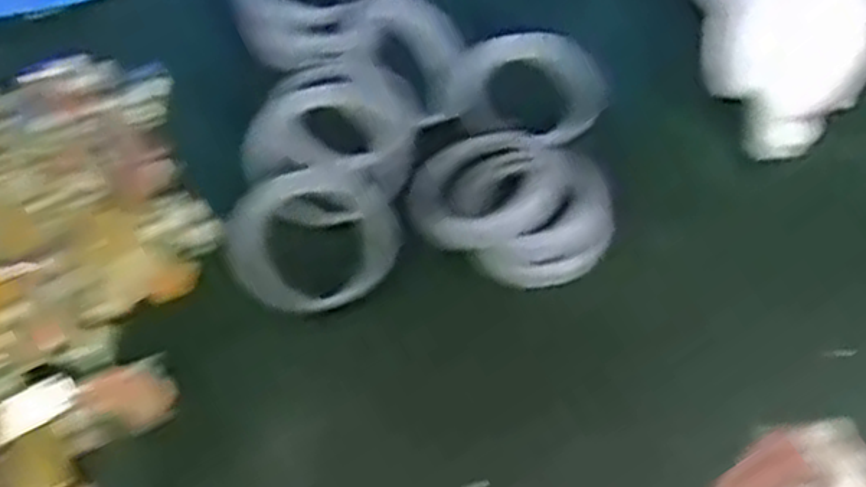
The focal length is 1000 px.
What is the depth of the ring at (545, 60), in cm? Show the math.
Opposite edges: (447, 88), (607, 88)
Real size: about 7.2 cm
Apparent size = 607 - 447 = 160 px
Depth = focal length * real size / apparent size = 1000 * 7.2 / 160 = 45.0 cm
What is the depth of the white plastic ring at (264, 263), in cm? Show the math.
Opposite edges: (225, 241), (402, 241)
Real size: about 7.4 cm
Apparent size = 402 - 225 = 177 px
Depth = focal length * real size / apparent size = 1000 * 7.4 / 177 = 41.8 cm
